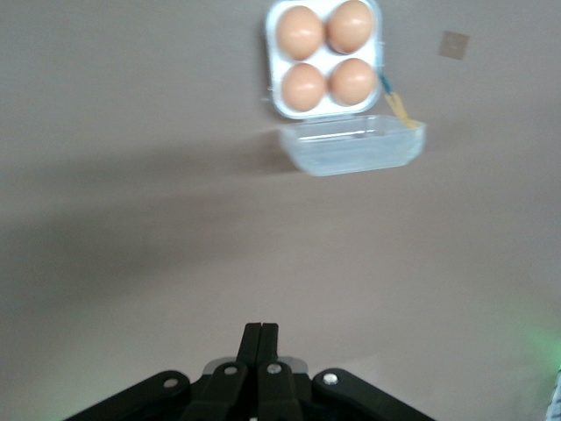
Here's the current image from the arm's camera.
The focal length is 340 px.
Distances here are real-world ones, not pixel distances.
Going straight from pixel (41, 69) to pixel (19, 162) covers 9 cm.
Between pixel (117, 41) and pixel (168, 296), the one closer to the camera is pixel (117, 41).
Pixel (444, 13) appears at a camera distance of 34 cm.
